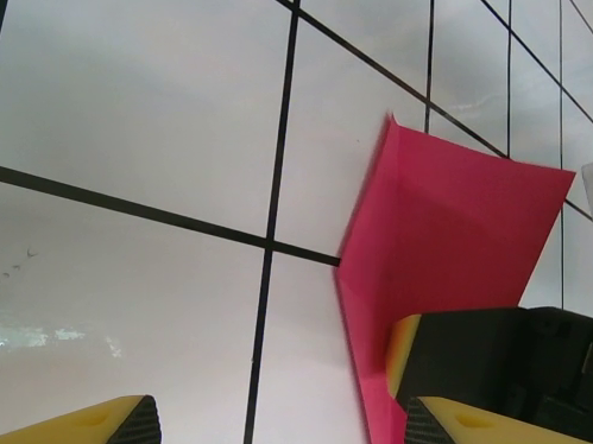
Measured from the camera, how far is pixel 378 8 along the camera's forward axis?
9.46 inches

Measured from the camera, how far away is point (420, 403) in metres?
0.086

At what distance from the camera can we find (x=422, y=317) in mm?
180

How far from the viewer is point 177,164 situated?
153mm

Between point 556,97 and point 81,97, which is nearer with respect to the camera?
point 81,97

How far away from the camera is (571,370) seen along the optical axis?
13.7 cm

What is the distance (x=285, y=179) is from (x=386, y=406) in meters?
0.113

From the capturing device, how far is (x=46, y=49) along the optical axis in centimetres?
12.9

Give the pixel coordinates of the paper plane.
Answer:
(433,233)

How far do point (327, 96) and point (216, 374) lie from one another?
0.124m

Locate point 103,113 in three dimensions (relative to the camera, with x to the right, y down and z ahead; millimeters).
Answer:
(-57, -32, 138)

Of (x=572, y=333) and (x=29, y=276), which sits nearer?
(x=29, y=276)

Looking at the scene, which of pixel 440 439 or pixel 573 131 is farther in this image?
pixel 573 131

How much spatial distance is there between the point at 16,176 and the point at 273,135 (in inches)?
3.66

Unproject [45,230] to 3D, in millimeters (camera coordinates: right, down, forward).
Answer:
(-67, 2, 123)

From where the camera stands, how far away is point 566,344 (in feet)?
0.464

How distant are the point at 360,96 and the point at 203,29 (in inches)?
3.33

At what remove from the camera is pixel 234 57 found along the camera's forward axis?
0.174 meters
